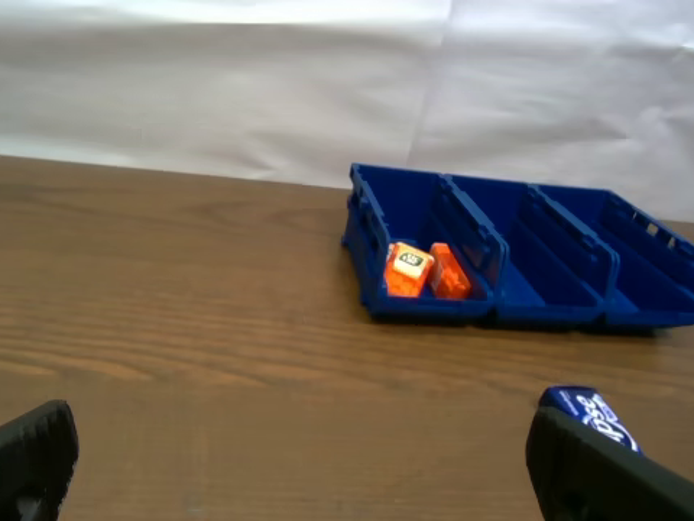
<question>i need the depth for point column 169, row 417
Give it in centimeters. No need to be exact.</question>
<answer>28 cm</answer>
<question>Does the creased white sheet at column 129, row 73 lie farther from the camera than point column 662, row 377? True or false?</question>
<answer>True</answer>
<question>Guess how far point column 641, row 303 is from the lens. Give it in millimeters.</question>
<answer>486 mm</answer>
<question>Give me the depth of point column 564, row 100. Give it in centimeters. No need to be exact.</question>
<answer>61 cm</answer>
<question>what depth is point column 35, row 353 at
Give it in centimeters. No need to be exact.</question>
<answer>29 cm</answer>
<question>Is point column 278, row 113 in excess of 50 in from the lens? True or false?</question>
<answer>False</answer>
